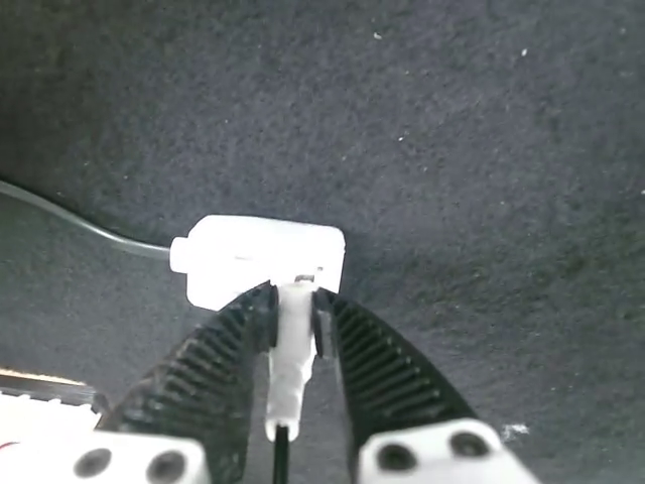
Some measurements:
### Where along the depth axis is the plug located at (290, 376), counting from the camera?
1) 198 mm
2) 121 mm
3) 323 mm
2)

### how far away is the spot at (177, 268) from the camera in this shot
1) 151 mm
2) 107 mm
1)

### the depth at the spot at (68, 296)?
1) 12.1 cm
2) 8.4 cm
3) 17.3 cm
3)

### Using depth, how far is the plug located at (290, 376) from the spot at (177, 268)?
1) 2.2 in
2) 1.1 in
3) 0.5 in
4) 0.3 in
1)

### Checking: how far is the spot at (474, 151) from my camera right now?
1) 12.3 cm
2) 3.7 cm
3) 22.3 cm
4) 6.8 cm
1)

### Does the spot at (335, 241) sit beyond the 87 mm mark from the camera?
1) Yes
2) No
1)

